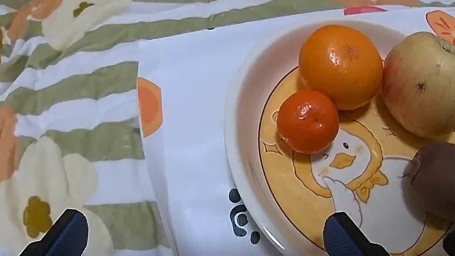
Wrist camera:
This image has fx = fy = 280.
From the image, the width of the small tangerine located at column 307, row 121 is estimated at 3.5 cm.
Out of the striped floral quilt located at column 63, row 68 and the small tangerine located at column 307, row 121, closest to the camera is the small tangerine.
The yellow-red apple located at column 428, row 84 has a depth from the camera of 12.3 cm.
